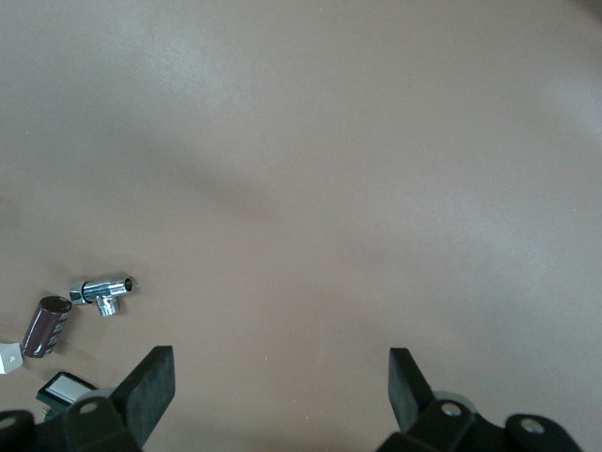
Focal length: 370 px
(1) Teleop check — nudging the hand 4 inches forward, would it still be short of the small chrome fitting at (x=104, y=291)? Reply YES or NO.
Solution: YES.
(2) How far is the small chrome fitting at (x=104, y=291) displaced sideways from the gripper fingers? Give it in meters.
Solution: Left by 0.196 meters.
